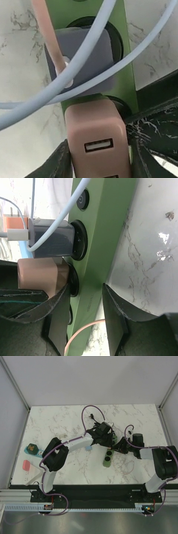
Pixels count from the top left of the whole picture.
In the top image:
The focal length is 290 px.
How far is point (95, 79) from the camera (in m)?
0.14
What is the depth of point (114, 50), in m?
0.16
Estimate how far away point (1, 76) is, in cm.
17.7
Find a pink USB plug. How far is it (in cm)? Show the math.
Location: (101, 156)
Opposite edges: (71, 156), (128, 146)
Span in pixels = sqrt((128 - 71)^2 + (156 - 146)^2) = 58 px
Physical span ≈ 2.5 cm
Depth = focal length * physical span / span in pixels = 290 * 2.5 / 58 = 12.5 cm
